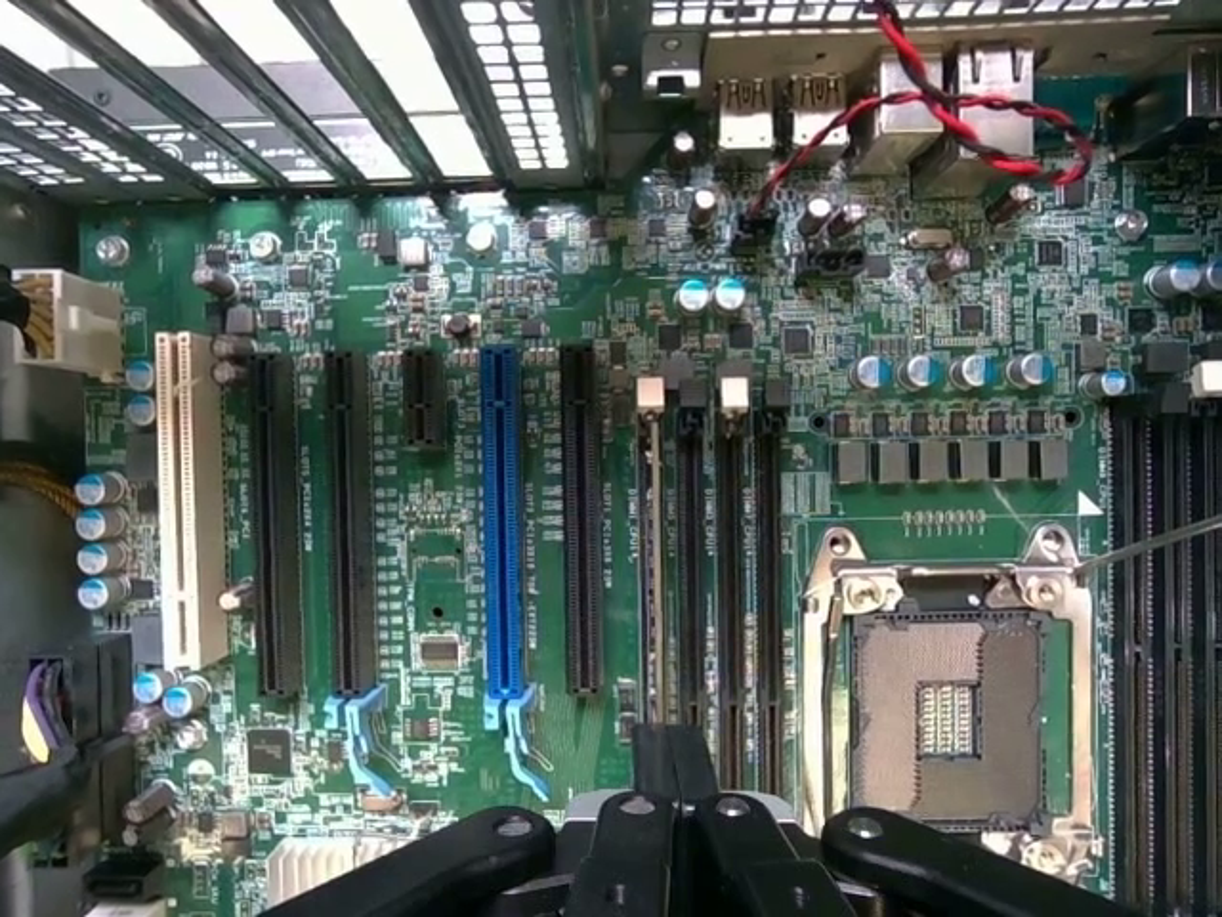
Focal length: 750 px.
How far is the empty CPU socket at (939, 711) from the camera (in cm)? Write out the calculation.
True span ≈ 4.8 cm
Edges: (854, 710), (1037, 714)
Span in pixels = √((1037 − 854)² + (714 − 710)²) = 183 px
Distance from the camera = focal length × true span ÷ span in pixels = 750 × 4.8 ÷ 183 = 19.7 cm
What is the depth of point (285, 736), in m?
0.203
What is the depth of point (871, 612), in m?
0.197
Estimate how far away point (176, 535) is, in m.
0.188
